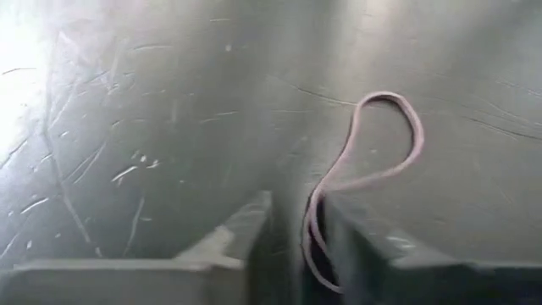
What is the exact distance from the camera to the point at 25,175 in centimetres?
9.2

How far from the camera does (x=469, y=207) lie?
0.095m

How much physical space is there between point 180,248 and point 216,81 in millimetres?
60

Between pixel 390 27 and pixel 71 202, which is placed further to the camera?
pixel 390 27

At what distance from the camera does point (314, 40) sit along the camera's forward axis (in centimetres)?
11.3

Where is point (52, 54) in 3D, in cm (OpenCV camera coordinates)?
(-8.8, -4.0, 10.7)

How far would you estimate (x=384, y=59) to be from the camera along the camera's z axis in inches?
4.40

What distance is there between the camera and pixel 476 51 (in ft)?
0.377

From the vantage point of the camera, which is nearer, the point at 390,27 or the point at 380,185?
the point at 380,185

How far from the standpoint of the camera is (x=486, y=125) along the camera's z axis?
104 mm

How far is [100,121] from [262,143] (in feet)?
0.194

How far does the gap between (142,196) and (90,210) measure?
0.057 ft

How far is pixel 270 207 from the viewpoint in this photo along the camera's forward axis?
0.293 ft

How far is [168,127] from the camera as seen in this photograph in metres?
0.098

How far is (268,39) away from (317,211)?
2.81 inches

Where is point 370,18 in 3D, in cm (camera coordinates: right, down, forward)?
(4.2, -5.9, 11.7)
